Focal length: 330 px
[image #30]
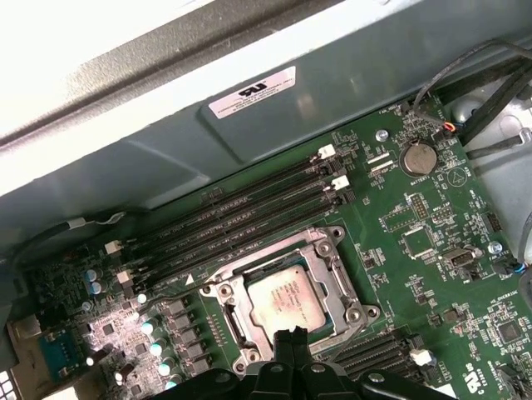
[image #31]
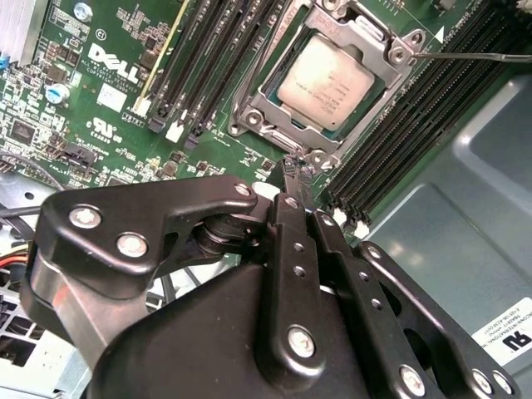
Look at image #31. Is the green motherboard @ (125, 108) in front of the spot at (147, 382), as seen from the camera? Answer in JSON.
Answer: {"value": false}
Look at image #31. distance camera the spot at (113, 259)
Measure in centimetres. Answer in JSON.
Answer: {"value_cm": 6.6}
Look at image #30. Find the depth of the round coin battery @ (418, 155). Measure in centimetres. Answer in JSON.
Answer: {"value_cm": 20.7}
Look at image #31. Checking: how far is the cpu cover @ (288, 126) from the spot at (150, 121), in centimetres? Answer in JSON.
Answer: {"value_cm": 7.4}
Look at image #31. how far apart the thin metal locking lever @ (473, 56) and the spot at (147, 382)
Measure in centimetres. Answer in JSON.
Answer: {"value_cm": 16.6}
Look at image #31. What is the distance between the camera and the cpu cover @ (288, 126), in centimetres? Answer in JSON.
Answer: {"value_cm": 18.8}
